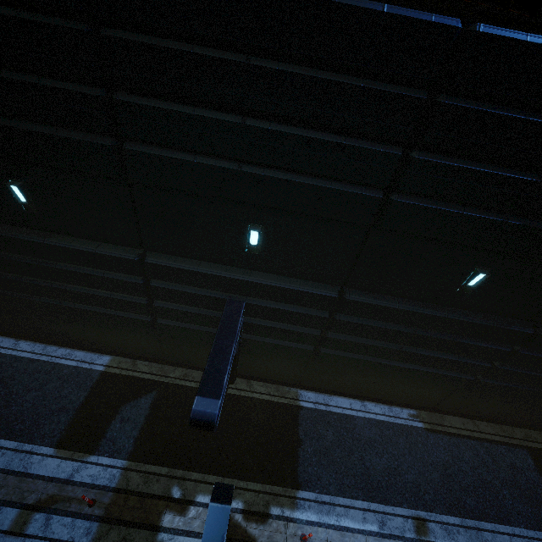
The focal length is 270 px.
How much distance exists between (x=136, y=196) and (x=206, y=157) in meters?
2.23

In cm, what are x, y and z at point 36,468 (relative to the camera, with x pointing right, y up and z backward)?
(-739, -624, -855)

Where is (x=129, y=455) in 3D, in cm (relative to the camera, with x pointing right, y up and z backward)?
(-477, -623, -916)

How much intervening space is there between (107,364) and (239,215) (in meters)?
9.23

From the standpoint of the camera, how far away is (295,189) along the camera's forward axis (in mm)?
6039

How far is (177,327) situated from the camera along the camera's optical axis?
32.1 feet

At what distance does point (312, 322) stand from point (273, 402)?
4.63 m

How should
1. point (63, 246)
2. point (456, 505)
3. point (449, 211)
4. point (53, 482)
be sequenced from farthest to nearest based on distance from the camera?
point (456, 505)
point (53, 482)
point (63, 246)
point (449, 211)

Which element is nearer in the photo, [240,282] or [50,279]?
[240,282]

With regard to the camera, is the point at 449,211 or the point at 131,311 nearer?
the point at 449,211

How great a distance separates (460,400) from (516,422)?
330 centimetres

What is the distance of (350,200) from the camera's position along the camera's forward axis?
239 inches

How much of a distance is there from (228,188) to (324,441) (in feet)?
32.5

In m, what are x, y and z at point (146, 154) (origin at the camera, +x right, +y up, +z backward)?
(-2.70, 2.53, -5.89)

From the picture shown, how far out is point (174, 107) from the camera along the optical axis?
17.3 feet

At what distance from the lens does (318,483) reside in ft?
30.8

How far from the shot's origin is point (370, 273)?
7.58 meters

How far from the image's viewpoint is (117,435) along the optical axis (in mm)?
9523

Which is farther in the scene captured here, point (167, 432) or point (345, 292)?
point (167, 432)

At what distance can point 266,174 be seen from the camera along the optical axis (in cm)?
590

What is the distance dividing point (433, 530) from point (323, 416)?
4.62 metres

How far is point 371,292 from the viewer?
825cm

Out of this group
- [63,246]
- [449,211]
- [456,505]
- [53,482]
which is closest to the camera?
[449,211]
